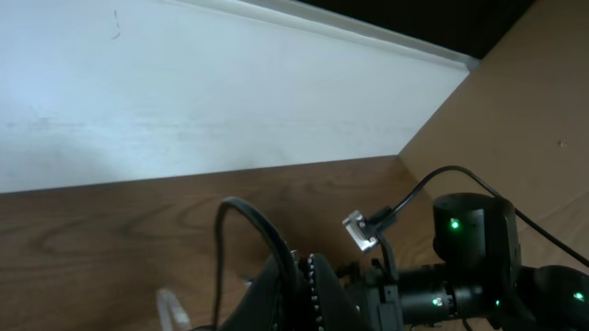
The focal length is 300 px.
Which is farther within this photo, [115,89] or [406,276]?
[115,89]

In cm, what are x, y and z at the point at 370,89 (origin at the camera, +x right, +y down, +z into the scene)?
(17.6, -18.2, 71.3)

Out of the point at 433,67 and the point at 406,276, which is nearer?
the point at 406,276

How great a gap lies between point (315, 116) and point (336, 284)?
0.634m

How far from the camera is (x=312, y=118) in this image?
691mm

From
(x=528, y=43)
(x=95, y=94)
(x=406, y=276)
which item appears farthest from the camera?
(x=528, y=43)

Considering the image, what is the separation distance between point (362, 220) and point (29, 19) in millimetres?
417

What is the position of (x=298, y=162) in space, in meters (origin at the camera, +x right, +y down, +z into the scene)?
(0.005, -0.010, 0.810)

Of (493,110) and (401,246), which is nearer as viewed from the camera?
(401,246)

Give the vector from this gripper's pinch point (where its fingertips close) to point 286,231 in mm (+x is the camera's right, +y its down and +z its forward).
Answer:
(-21, 108, 554)

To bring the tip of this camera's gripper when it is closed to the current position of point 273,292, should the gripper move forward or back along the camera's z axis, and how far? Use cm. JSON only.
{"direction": "back", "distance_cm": 2.4}

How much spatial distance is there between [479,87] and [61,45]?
0.959m

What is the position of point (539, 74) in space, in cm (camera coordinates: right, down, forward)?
(61.1, -22.9, 74.3)

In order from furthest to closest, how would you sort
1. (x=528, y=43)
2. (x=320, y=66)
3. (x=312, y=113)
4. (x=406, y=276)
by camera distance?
(x=528, y=43) > (x=312, y=113) > (x=320, y=66) > (x=406, y=276)

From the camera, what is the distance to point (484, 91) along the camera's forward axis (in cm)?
84.9

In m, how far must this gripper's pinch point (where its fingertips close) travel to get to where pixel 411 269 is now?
0.267

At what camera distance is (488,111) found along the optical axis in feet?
2.774

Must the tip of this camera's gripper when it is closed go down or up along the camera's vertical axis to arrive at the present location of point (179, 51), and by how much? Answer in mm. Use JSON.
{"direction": "up", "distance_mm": 197}

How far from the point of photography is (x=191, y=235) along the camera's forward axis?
550 mm

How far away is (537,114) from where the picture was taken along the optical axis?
2.475 ft

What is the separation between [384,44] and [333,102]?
159mm

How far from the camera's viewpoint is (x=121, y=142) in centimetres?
49.4

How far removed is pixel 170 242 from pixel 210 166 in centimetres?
18.4

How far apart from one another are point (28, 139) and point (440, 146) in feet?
3.300

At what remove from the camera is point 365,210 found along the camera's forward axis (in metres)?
0.812

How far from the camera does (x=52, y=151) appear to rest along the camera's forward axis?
0.447m

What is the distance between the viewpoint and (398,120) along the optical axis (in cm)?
89.7
